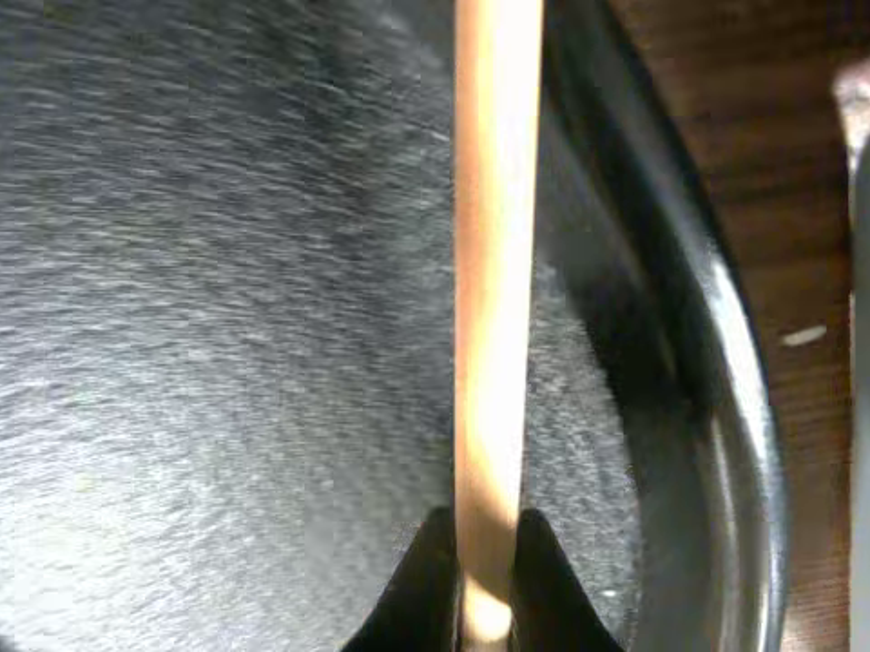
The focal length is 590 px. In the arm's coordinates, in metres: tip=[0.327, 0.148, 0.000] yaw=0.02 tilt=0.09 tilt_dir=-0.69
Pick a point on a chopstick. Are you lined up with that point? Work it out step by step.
Chopstick: at (493, 272)
Going straight down, the gripper lands at: (471, 540)
Gap right in the picture ≈ 0.001 m
Gap up in the picture ≈ 0.050 m
Picture right, in the arm's axes = (cos(yaw), sin(yaw)) = (cos(0.02), sin(0.02)) = (1.000, 0.020)
Picture up, in the arm's axes = (-sin(yaw), cos(yaw)) = (-0.020, 1.000)
Move = gap right × picture right + gap up × picture up = 0.001 × (1.000, 0.020) + 0.050 × (-0.020, 1.000) = (0.000, 0.050) m
Target = tip + move = (0.327, 0.148) + (0.000, 0.050) = (0.327, 0.198) m
Distance to move = √(0.000² + 0.050²) = 0.050 m
Lined up (within 0.02 m)? 0.050 ≥ 0.02, so no
